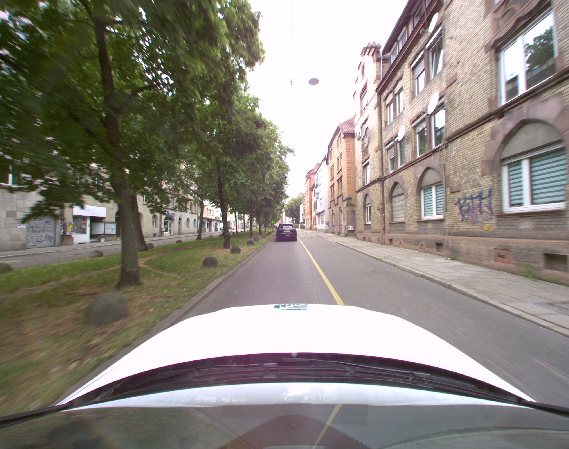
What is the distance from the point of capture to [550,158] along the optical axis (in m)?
5.53

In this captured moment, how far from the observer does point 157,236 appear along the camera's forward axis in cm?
3004

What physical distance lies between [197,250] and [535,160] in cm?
1315

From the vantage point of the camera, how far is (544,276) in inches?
210

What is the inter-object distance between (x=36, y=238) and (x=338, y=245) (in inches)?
887

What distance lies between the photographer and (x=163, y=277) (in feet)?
18.8

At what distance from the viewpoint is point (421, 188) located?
36.3ft

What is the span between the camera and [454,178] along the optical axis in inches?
325

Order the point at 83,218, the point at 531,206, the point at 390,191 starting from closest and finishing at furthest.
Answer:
the point at 531,206, the point at 390,191, the point at 83,218

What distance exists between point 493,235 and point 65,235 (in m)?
27.2

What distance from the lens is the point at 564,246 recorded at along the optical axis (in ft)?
16.2

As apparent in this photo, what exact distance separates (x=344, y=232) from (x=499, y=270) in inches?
706

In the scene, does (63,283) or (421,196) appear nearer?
(63,283)

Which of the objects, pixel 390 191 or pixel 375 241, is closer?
pixel 390 191

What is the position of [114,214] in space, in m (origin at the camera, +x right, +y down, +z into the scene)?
(-18.48, -0.91, 22.55)

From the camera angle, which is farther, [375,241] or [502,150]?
[375,241]

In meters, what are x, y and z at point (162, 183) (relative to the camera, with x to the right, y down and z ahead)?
(-4.17, -1.31, 7.08)

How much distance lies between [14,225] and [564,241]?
26565mm

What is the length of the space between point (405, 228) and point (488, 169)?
19.0ft

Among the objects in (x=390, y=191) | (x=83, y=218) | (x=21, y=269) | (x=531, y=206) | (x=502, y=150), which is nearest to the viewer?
(x=531, y=206)

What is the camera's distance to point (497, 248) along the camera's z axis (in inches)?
257

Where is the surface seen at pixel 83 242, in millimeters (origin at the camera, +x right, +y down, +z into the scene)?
(-18709, 1769, 19401)

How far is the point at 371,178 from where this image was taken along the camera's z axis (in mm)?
16472
